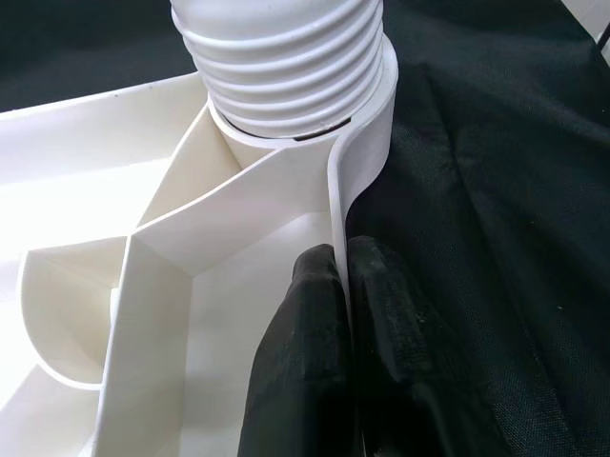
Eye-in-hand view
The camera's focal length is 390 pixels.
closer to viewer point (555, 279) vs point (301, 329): Point (301, 329)
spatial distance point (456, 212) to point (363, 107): 0.056 metres
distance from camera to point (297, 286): 0.072 metres
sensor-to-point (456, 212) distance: 0.142 metres
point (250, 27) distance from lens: 0.086 metres
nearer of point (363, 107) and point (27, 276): Point (363, 107)
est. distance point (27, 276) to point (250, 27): 0.125 metres
